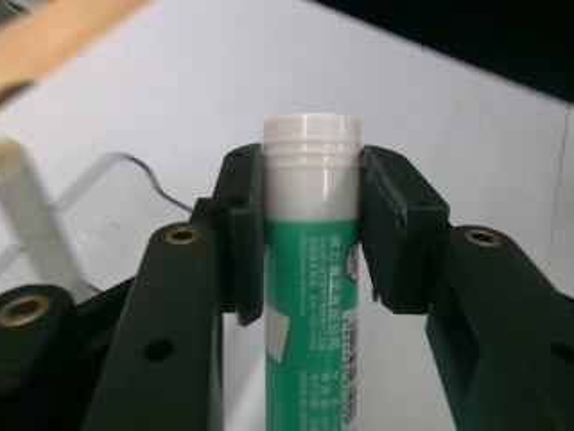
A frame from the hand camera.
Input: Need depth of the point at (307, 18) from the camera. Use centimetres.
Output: approx. 39.1 cm
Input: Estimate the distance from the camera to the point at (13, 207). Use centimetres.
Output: approx. 10.9 cm
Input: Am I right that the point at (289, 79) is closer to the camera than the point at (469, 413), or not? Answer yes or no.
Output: no
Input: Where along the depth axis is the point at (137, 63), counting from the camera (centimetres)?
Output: approx. 32.4 cm
